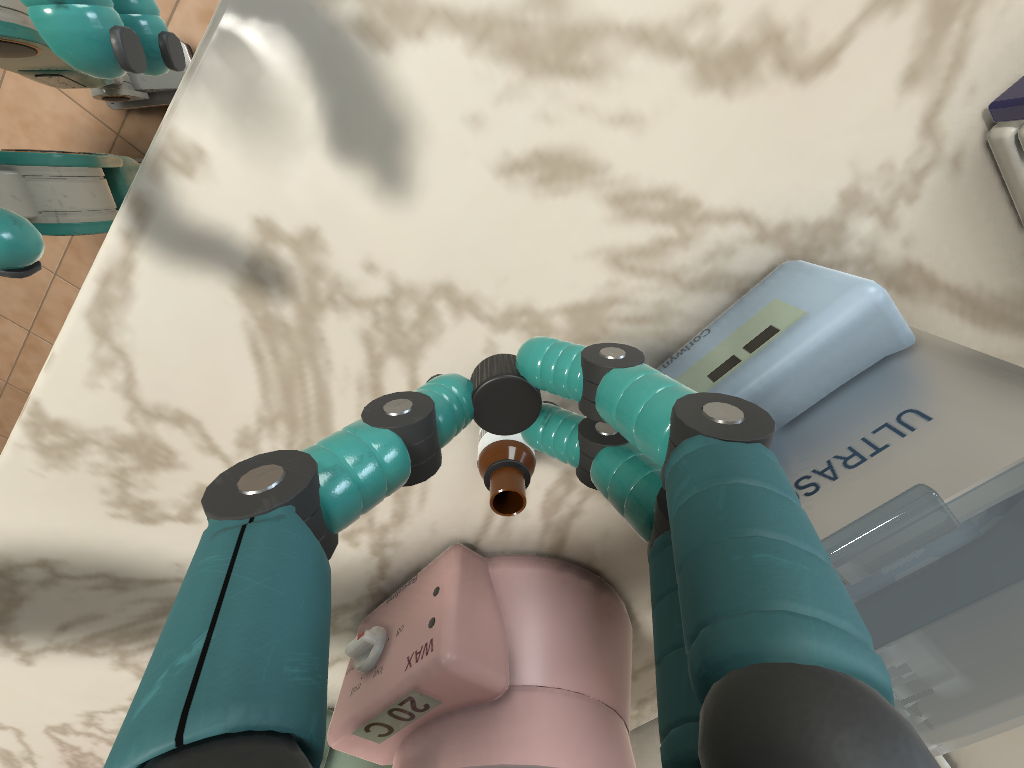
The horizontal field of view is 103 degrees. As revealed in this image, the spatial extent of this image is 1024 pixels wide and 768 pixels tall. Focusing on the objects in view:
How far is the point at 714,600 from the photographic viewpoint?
0.046m

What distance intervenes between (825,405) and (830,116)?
124mm

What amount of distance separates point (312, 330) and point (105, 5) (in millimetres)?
135

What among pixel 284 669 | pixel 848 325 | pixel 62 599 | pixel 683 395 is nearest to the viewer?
pixel 284 669

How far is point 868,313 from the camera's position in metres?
0.155

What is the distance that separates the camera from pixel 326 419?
0.771 ft

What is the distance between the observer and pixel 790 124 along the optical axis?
0.577 feet

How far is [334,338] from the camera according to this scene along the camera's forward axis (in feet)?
0.698

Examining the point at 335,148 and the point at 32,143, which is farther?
the point at 32,143

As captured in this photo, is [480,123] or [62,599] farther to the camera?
[62,599]

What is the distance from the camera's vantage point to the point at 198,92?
16.3 centimetres

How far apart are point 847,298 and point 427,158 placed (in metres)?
0.180

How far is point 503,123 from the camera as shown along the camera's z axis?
172 millimetres

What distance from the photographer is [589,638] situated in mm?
264

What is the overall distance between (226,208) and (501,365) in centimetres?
15.8

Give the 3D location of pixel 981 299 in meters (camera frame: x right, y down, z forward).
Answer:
(0.249, -0.045, 0.216)

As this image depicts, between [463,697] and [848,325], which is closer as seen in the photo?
[848,325]

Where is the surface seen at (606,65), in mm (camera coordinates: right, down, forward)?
(38, -128, 164)

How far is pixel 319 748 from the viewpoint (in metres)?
0.050

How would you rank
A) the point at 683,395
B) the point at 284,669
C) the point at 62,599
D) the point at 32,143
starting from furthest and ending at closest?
1. the point at 32,143
2. the point at 62,599
3. the point at 683,395
4. the point at 284,669

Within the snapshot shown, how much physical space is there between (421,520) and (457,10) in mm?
265

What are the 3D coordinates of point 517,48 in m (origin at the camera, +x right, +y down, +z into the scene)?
(0.002, -0.132, 0.161)

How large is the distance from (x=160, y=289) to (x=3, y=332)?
1.430 meters
